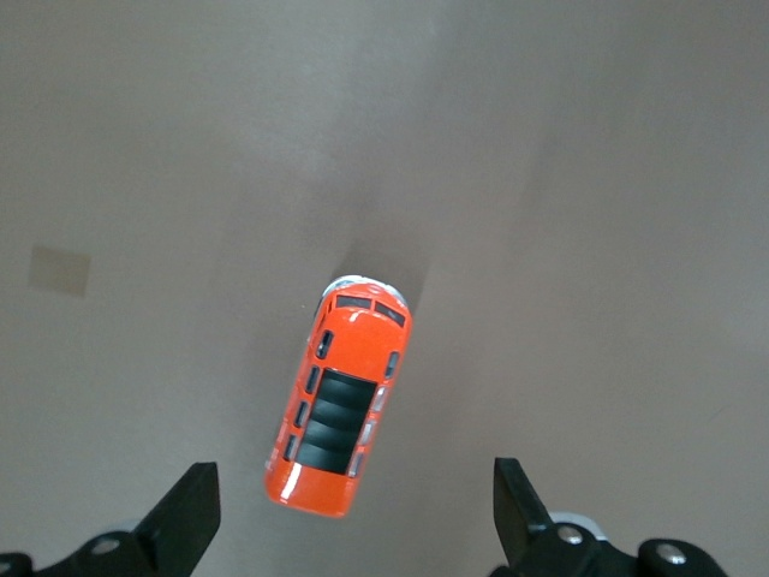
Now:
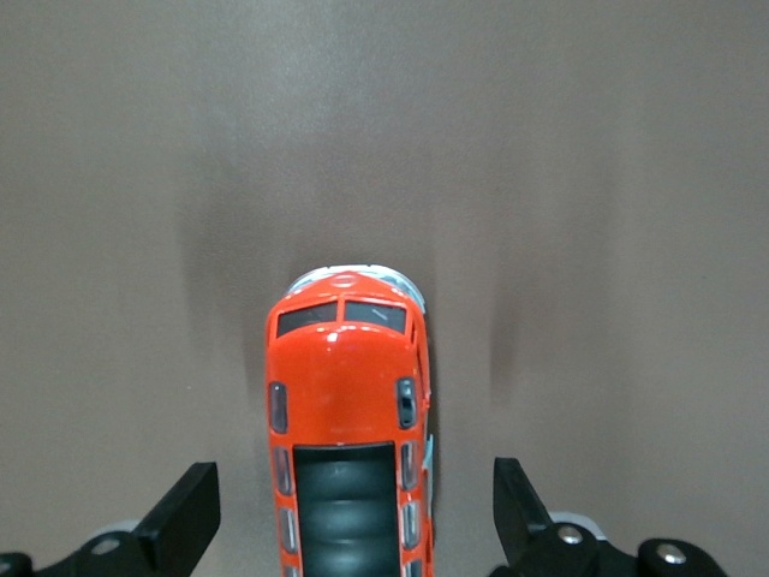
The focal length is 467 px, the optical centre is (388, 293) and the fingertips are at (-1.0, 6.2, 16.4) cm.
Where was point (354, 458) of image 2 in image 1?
[353, 384]
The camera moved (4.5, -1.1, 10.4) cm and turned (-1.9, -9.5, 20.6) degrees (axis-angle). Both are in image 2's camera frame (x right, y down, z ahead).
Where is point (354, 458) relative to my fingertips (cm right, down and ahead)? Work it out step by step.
Same point in image 1: (353, 384)
Lens distortion: small
With the camera's turn undone = (353, 384) rotated by (1.9, 9.5, -20.6) degrees = (461, 362)
Shift in x = 461 - 354 = 107 px
Pixels from centre = 461 - 388 = 73 px
Depth = (focal length · move right - pixels from centre · move ahead) / shift = (467 · 4.5 - 73 · 10.4) / 107 = (2101.5 - 759.2) / 107 = 1342.3 / 107 = 12.5 cm
Right of the camera = (x - centre x) · depth / focal length = (354 - 388) · 12.5 / 467 = -0.9 cm
Down from the camera = (y - centre y) · depth / focal length = (458 - 293) · 12.5 / 467 = 4.4 cm
From the fingertips = (right, down, depth) - fingertips = (-0.9, 4.4, 12.5) - (-1.0, 6.2, 16.4) = (0.1, -1.8, -3.9) cm
Between the fingers? no
